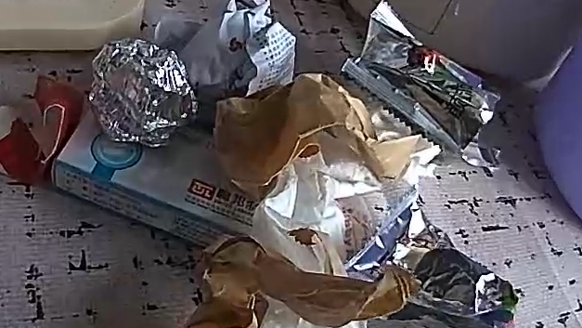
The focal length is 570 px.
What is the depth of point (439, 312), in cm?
22.2
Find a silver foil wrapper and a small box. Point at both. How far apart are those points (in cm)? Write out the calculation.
Silver foil wrapper: at (141, 99), depth ≈ 22.3 cm
Small box: at (172, 188), depth ≈ 23.5 cm
Offset across the image ≈ 3.7 cm
Depth offset = 23.5 - 22.3 = 1.2 cm
Straight-line distance = sqrt(offset across the image^2 + depth offset^2) = sqrt(3.7^2 + 1.2^2) = 3.9 cm
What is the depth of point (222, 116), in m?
0.237
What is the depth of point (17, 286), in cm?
21.2
